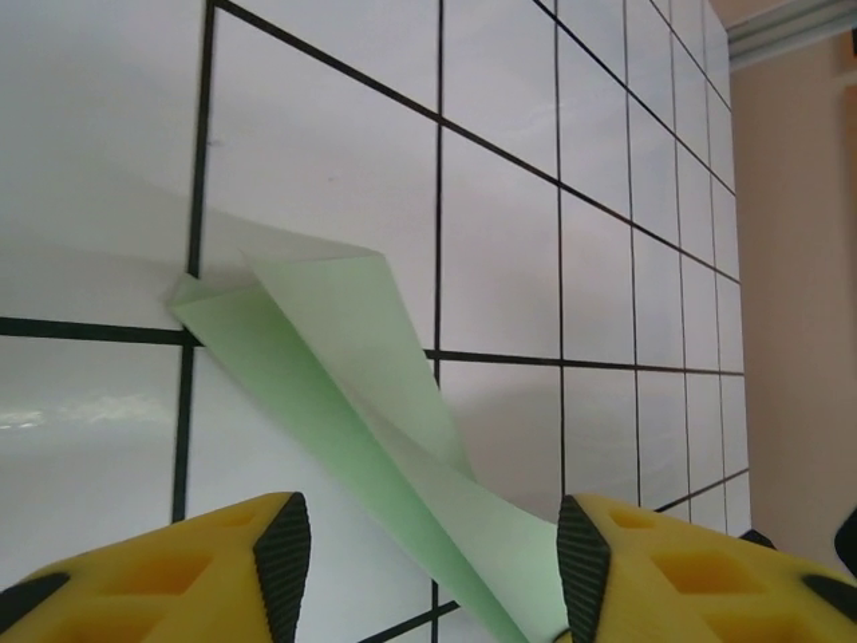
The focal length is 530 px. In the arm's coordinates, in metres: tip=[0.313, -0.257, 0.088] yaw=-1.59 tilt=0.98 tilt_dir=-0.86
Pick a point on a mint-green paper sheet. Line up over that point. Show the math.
Mint-green paper sheet: at (319, 342)
Going straight down, the gripper lands at: (219, 472)
Gap right in the picture ≈ 0.032 m
Gap up in the picture ≈ 0.039 m
Picture right, in the arm's axes = (cos(yaw), sin(yaw)) = (cos(-1.59), sin(-1.59)) = (-0.019, -1.000)
Picture up, in the arm's axes = (-sin(yaw), cos(yaw)) = (1.000, -0.019)
Move = gap right × picture right + gap up × picture up = 0.032 × (-0.019, -1.000) + 0.039 × (1.000, -0.019) = (0.038, -0.033) m
Target = tip + move = (0.313, -0.257) + (0.038, -0.033) = (0.351, -0.290) m
Length of the move = √(0.038² + (-0.033)²) = 0.050 m
Lined up to begin with (within 0.02 m)? 0.050 ≥ 0.02, so no
